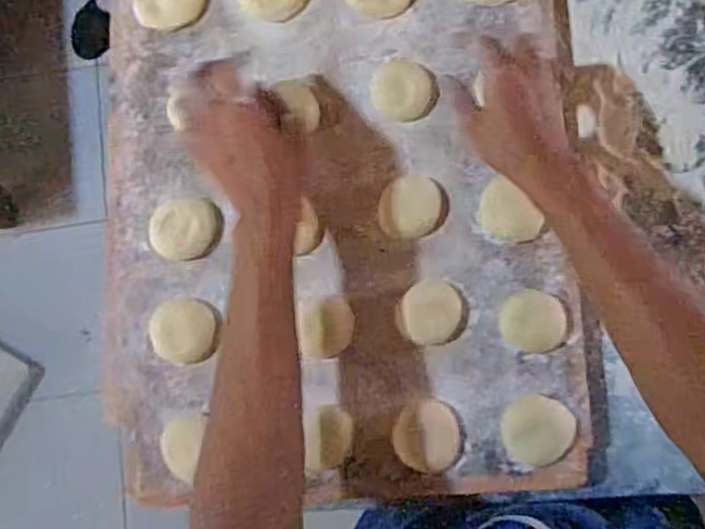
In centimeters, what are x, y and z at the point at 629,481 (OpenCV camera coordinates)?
(24.8, 19.4, 57.7)

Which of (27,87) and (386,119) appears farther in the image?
(27,87)

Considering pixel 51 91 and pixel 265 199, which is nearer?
pixel 265 199

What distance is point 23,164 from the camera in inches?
63.03

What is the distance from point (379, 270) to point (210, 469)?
0.703 feet

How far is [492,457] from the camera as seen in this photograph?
57.4 cm

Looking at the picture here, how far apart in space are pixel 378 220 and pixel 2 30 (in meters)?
1.285

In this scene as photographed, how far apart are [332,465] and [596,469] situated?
0.239 metres

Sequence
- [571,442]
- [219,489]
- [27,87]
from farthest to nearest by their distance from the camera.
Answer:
1. [27,87]
2. [571,442]
3. [219,489]

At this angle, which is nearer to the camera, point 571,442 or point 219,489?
point 219,489

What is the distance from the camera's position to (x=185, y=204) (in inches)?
23.78

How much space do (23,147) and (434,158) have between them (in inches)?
52.01

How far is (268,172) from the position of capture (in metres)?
0.488

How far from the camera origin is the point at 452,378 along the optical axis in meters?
0.579

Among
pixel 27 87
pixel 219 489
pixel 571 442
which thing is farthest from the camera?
pixel 27 87

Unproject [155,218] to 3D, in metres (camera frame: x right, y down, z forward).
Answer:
(-0.177, -0.043, 0.609)

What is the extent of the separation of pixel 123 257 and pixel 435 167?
11.73 inches

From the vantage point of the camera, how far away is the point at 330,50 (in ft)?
1.986

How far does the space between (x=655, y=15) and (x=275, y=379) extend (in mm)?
489

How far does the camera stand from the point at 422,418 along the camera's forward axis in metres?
0.575

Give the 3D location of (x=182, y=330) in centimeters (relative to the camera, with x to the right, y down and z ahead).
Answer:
(-14.8, 5.6, 59.4)

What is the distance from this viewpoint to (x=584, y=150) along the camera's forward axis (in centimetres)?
60.0

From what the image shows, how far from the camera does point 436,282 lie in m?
0.581
